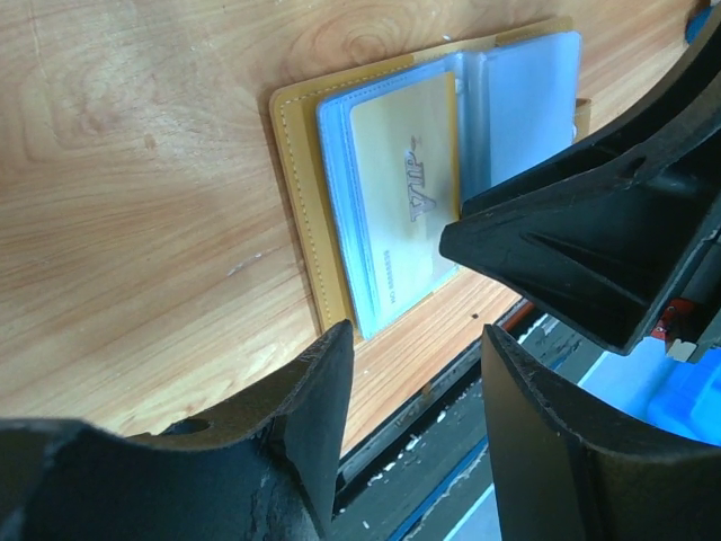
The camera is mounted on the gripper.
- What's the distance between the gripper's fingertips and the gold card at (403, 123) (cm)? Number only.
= 7.2
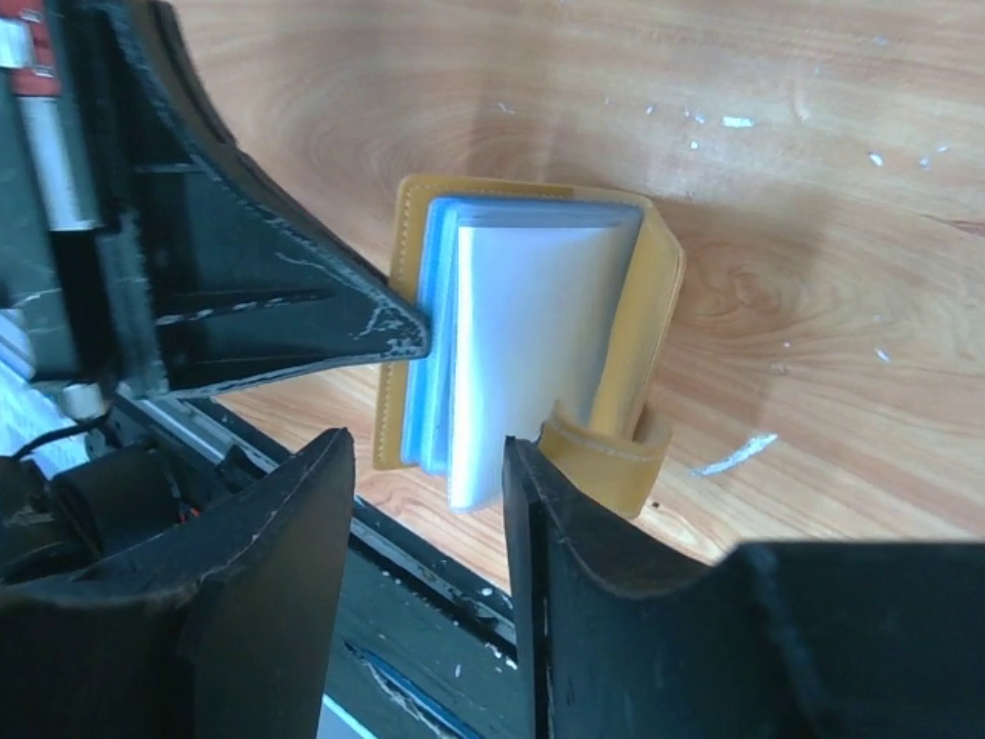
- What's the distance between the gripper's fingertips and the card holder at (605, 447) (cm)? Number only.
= 6.8
